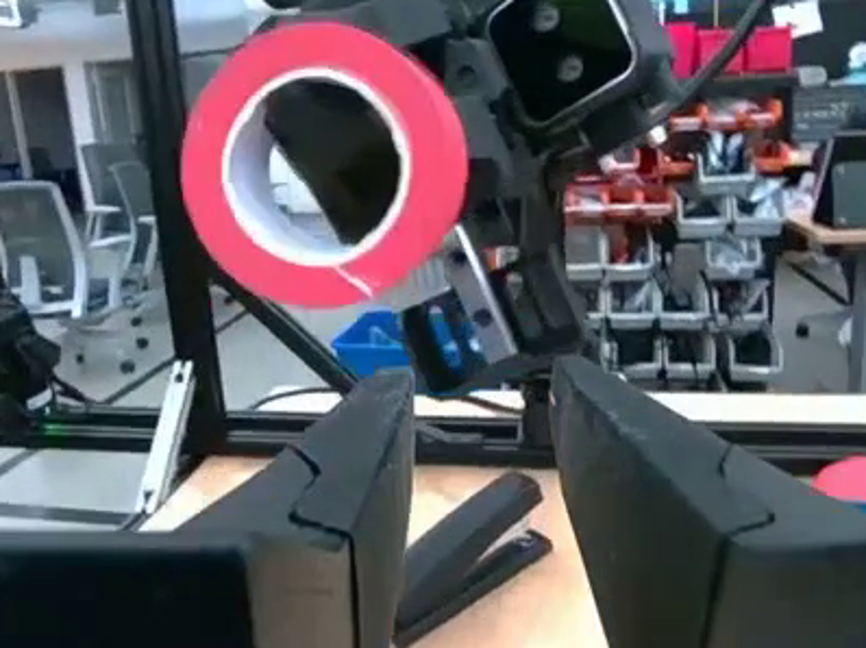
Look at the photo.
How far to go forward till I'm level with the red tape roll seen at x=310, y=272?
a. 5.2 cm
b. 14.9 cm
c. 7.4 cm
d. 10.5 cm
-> a
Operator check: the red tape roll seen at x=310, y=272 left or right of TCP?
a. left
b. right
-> a
